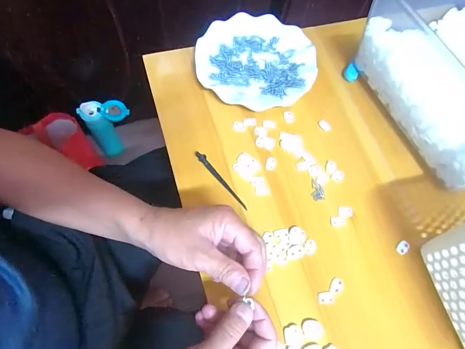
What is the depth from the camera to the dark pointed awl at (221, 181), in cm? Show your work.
Edges: (195, 152), (247, 208)
Physical size across the line of sight ~ 10.3 cm
Apparent size = sqrt((247 - 195)**2 + (208 - 152)**2) = 76 px
Focal length ~ 310 px
Depth = focal length * physical size / apparent size = 310 * 10.3 / 76 = 42.0 cm
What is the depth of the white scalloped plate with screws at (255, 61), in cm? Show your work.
Edges: (194, 61), (317, 61)
Physical size across the line of sight ~ 19.4 cm
Apparent size = 317 - 194 = 123 px
Depth = focal length * physical size / apparent size = 310 * 19.4 / 123 = 48.9 cm
